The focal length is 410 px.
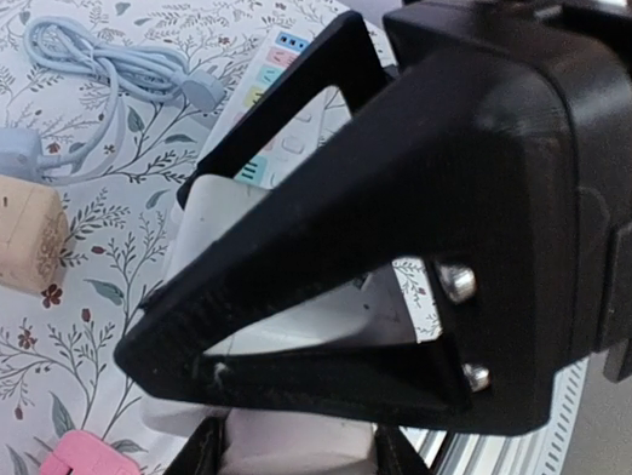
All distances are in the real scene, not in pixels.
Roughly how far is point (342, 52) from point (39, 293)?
0.255 metres

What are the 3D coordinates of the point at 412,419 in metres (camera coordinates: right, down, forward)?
(0.017, 0.032, 0.068)

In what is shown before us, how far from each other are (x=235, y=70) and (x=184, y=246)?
367 millimetres

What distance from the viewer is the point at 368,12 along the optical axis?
0.581m

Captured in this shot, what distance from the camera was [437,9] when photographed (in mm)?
69

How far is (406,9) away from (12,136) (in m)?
0.283

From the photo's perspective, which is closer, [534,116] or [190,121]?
[534,116]

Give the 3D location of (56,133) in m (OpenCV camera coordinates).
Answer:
(-0.221, -0.088, 0.296)

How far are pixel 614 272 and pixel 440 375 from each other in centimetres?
3.7

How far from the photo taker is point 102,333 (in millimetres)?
245

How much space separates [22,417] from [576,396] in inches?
19.51

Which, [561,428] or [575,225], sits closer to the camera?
[575,225]

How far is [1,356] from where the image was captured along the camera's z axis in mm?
210

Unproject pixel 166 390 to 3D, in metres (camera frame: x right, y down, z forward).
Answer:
(-0.029, 0.030, 0.073)

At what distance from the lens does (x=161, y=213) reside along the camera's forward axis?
30.1 cm

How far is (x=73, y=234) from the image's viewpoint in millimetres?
267

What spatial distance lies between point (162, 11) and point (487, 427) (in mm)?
505

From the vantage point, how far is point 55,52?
1.048 feet

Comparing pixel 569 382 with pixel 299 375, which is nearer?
pixel 299 375

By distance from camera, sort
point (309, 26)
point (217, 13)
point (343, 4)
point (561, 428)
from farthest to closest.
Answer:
1. point (343, 4)
2. point (309, 26)
3. point (217, 13)
4. point (561, 428)

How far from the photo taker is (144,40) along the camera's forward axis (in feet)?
1.249

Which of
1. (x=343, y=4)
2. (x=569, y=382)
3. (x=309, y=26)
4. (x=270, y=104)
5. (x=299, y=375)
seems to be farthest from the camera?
(x=343, y=4)

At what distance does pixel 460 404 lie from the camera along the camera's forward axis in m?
0.063
